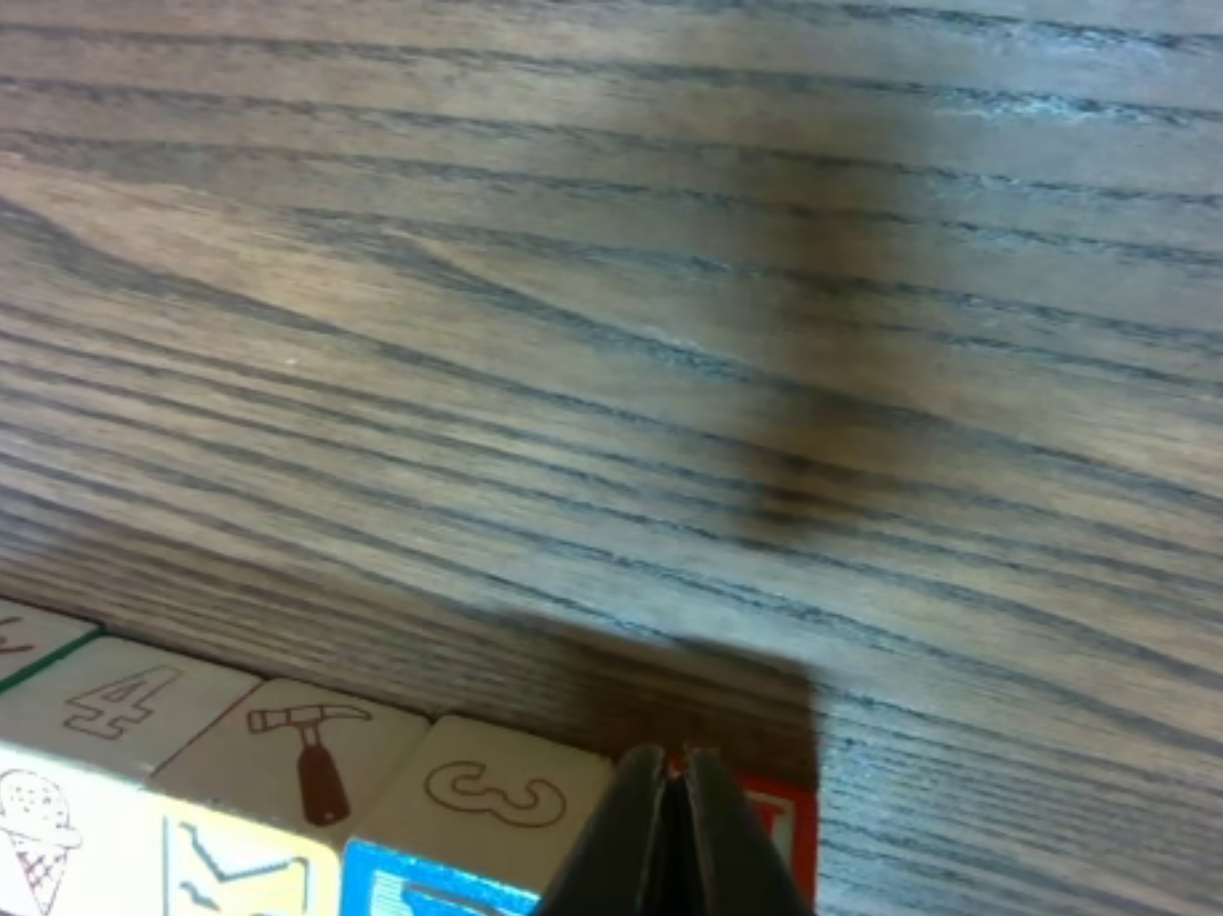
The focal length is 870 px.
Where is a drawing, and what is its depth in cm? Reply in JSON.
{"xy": [33, 815], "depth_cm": 11.7}
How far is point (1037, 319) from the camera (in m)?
0.107
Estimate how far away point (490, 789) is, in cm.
12.4
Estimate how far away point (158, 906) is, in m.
0.119
